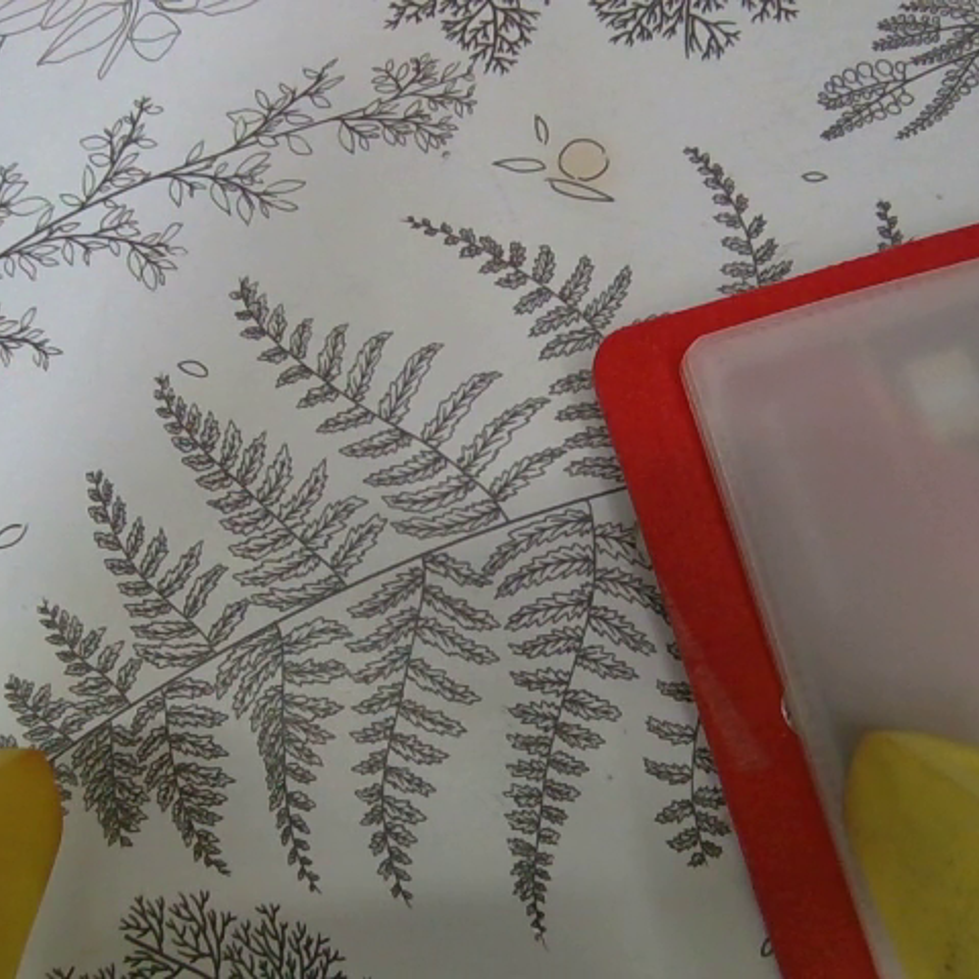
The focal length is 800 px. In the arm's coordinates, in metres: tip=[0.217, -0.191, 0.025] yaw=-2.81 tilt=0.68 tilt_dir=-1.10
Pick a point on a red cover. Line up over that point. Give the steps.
Red cover: pixel (802, 892)
Where the gripper would land: (461, 767)
Offset right in the image ≈ 0.042 m
Offset up in the image ≈ -0.013 m
Image right, in the arm's axes = (cos(yaw), sin(yaw)) = (cos(-2.81), sin(-2.81)) = (-0.946, -0.326)
Image up, in the arm's axes = (-sin(yaw), cos(yaw)) = (0.326, -0.946)
Move = offset right × image right + offset up × image up = 0.042 × (-0.946, -0.326) + (-0.013) × (0.326, -0.946) = (-0.044, -0.001) m
Target = tip + move = (0.217, -0.191) + (-0.044, -0.001) = (0.173, -0.192) m
Length of the move = √((-0.044)² + (-0.001)²) = 0.044 m
Already lined up (within 0.02 m)? 0.044 ≥ 0.02, so no
